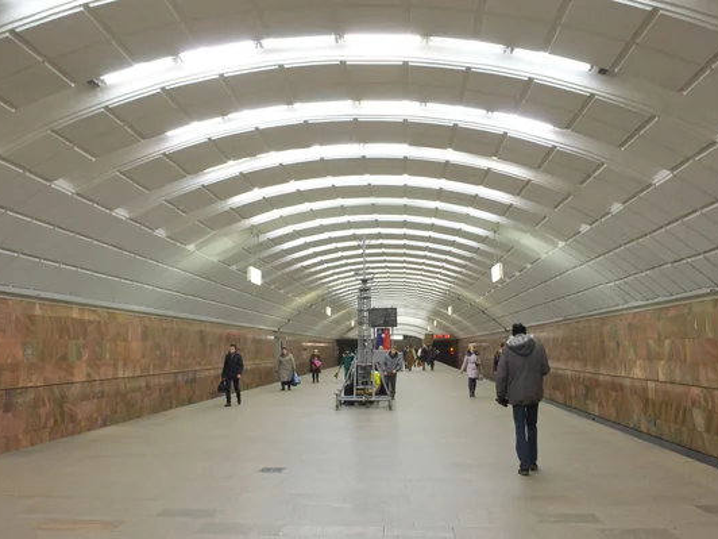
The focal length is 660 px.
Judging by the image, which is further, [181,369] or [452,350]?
[452,350]

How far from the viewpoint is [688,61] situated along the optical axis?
692cm

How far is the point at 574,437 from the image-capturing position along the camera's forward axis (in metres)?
12.9

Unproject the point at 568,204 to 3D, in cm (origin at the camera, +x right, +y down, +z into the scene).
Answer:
(425, -131, 1340)

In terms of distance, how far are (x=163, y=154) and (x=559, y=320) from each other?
46.5 feet

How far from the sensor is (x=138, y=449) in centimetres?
1093

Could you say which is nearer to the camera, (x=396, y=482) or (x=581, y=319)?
(x=396, y=482)

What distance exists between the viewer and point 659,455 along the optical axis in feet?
34.7

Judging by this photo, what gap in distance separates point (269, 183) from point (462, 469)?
8048mm

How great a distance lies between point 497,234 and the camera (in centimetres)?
1912

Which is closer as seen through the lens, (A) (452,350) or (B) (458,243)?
(B) (458,243)

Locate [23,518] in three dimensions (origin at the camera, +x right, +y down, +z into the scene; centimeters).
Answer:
(-327, 242, 631)

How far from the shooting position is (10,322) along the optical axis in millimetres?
10542

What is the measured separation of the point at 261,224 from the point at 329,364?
4474 centimetres

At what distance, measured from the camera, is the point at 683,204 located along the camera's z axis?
32.4 feet

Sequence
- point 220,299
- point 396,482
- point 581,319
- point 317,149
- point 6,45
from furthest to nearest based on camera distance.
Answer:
point 220,299
point 581,319
point 317,149
point 396,482
point 6,45

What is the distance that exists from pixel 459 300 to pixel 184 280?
23298 millimetres

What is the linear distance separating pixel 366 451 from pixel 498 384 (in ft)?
9.43

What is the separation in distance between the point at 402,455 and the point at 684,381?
4929 mm

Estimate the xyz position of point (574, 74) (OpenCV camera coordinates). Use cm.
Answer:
(274, -247, 841)

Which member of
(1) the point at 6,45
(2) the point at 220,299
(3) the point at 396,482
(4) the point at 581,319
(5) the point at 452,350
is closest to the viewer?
(1) the point at 6,45

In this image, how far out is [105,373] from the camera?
14.0 m

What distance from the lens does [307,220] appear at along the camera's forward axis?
777 inches
